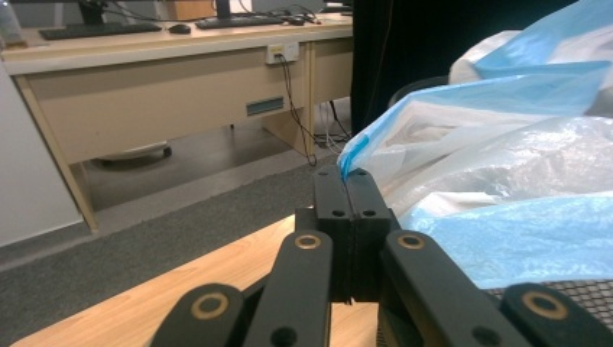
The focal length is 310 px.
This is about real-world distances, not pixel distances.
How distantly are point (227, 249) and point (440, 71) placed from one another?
4.328ft

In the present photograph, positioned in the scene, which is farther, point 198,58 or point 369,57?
point 369,57

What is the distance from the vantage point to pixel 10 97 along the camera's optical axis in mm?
1005

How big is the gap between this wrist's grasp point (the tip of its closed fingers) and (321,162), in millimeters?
1750

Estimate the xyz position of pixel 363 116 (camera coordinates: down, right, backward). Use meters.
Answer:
(-0.299, 0.290, -1.640)

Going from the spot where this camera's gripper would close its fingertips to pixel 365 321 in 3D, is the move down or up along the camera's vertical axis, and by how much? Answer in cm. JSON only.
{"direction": "down", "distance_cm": 16.6}

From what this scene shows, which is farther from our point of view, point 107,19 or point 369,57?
point 107,19

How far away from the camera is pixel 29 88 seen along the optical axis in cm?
103.9

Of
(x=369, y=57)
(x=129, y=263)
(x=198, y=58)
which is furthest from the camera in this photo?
(x=369, y=57)

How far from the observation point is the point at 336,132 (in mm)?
2214

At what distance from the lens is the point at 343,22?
5.654 feet

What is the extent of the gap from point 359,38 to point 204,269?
4.289 feet

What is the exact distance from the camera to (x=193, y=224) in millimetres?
1388

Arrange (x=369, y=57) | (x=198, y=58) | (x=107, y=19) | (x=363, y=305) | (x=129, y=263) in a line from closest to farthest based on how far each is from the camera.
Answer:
(x=363, y=305) → (x=129, y=263) → (x=198, y=58) → (x=369, y=57) → (x=107, y=19)

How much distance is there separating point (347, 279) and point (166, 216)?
4.967 feet

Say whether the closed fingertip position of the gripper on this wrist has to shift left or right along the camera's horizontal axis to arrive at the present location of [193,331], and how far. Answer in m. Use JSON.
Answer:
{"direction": "left", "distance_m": 0.028}

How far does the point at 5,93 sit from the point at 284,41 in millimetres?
1047

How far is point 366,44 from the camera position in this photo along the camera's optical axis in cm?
143.8

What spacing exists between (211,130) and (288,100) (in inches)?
31.20

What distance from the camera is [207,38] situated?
130.0 cm

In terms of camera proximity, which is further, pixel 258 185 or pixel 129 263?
pixel 258 185

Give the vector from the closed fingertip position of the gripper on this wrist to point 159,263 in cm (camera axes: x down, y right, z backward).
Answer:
(33.8, -57.7, -108.4)

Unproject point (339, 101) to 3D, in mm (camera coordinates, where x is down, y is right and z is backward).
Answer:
(-614, 266, -2691)

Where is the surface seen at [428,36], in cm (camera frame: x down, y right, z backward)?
(-60.5, 53.3, -138.1)

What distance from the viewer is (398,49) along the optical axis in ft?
4.723

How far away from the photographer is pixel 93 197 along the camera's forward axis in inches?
61.18

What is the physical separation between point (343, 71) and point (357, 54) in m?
0.332
